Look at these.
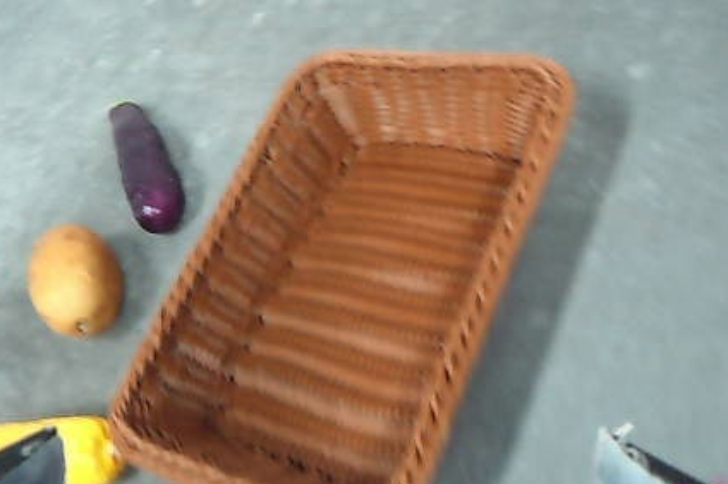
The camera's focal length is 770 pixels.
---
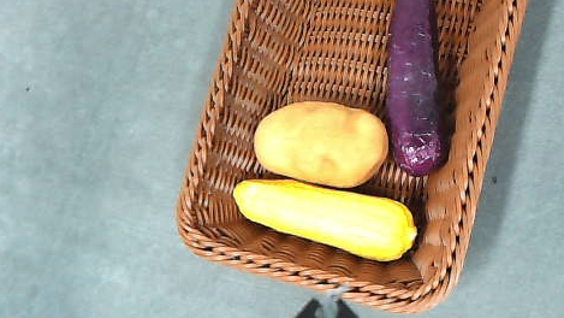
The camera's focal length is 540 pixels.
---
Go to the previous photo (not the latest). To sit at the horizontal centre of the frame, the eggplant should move right.
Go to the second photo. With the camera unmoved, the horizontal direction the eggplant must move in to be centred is left.
